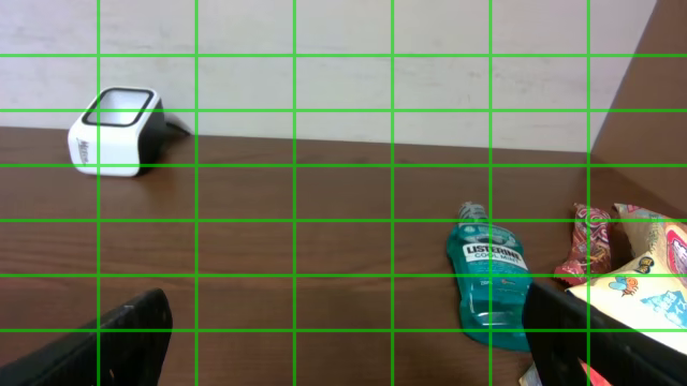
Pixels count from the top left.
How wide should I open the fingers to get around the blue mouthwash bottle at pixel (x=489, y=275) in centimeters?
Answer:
around 6.7 cm
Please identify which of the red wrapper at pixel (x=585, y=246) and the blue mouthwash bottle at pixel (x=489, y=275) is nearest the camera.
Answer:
the blue mouthwash bottle
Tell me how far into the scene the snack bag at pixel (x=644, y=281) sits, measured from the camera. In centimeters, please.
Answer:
around 27.1 cm
